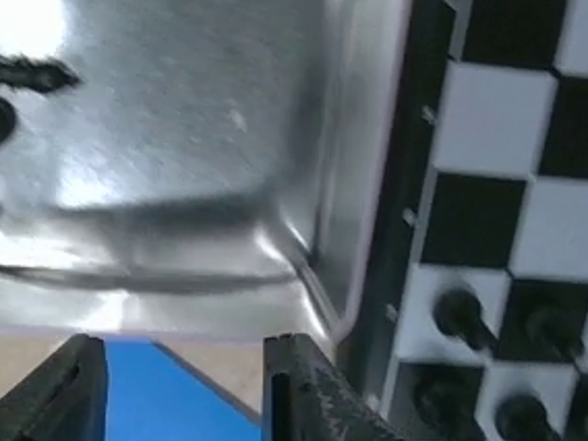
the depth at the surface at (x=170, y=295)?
Roughly 264mm.
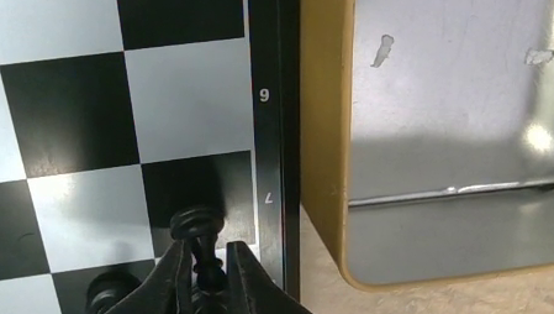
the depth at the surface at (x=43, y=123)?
Roughly 136mm.
